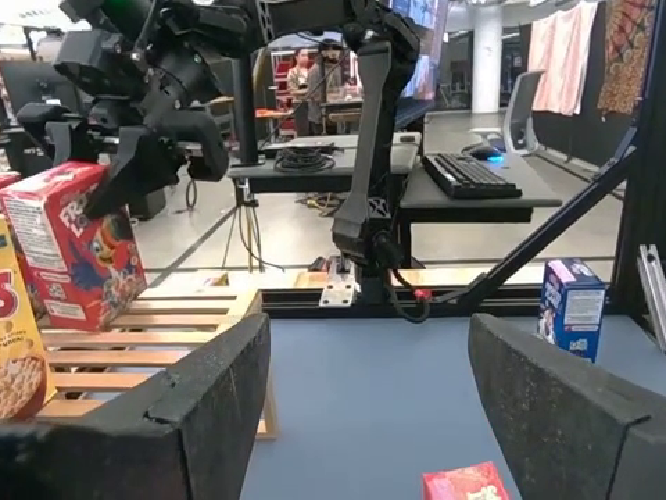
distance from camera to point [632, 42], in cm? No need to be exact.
412 centimeters
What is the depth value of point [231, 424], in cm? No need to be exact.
8 centimeters
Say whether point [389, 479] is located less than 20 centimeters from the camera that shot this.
no
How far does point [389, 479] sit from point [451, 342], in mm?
242 millimeters
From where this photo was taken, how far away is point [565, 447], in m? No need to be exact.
0.07 meters
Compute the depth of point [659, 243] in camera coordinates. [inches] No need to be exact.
24 inches
